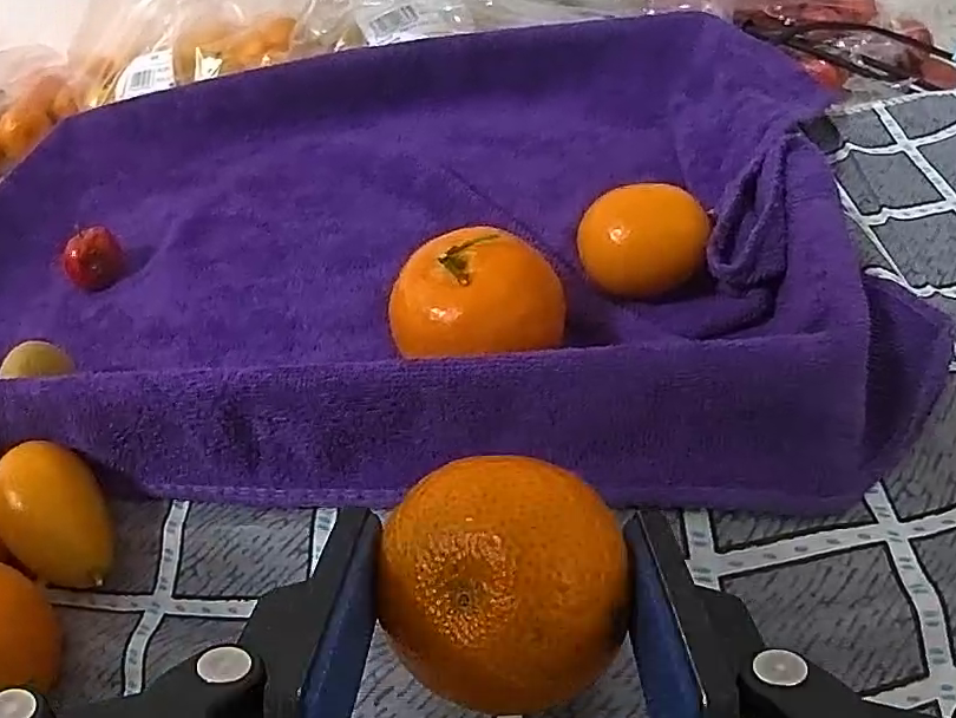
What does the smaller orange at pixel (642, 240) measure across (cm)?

Something like 3.5 centimeters.

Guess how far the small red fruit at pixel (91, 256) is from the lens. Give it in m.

Depth: 0.243 meters.

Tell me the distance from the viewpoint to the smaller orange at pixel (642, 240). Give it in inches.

The depth is 7.3 inches.

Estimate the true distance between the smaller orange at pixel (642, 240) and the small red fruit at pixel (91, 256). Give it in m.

They're about 0.201 meters apart.

